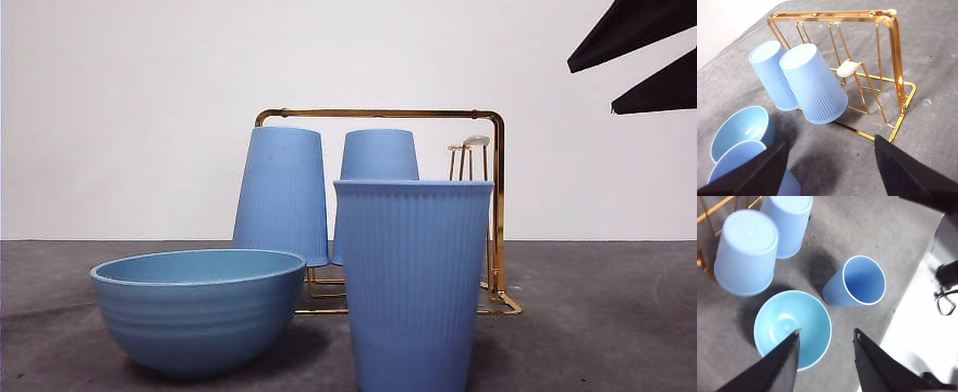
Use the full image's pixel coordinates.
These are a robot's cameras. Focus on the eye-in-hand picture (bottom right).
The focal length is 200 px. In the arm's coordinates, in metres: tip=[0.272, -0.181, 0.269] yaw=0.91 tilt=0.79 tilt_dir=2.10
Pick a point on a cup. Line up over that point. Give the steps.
Cup: pixel (856, 283)
Spot straight below the gripper: (775, 355)
Offset right in the picture ≈ 0.135 m
Offset up in the picture ≈ 0.131 m
Picture right, in the arm's axes = (cos(yaw), sin(yaw)) = (cos(0.91), sin(0.91)) = (0.614, 0.790)
Picture up, in the arm's axes = (-sin(yaw), cos(yaw)) = (-0.790, 0.614)
Move = offset right × picture right + offset up × picture up = 0.135 × (0.614, 0.790) + 0.131 × (-0.790, 0.614) = (-0.021, 0.187) m
New position = tip + move = (0.272, -0.181) + (-0.021, 0.187) = (0.251, 0.006) m
Distance to move = √((-0.021)² + 0.187²) = 0.188 m
Lined up before moving (within 0.02 m)? 0.188 ≥ 0.02, so no
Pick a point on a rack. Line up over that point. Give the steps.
Rack: pixel (698, 228)
Spot straight below the gripper: (775, 355)
Offset right in the picture ≈ -0.148 m
Offset up in the picture ≈ 0.202 m
Picture right, in the arm's axes = (cos(yaw), sin(yaw)) = (cos(0.91), sin(0.91)) = (0.614, 0.790)
Picture up, in the arm's axes = (-sin(yaw), cos(yaw)) = (-0.790, 0.614)
Move = offset right × picture right + offset up × picture up = -0.148 × (0.614, 0.790) + 0.202 × (-0.790, 0.614) = (-0.250, 0.007) m
New position = tip + move = (0.272, -0.181) + (-0.250, 0.007) = (0.022, -0.174) m
Distance to move = √((-0.250)² + 0.007²) = 0.250 m
Lined up before moving (within 0.02 m)? 0.250 ≥ 0.02, so no
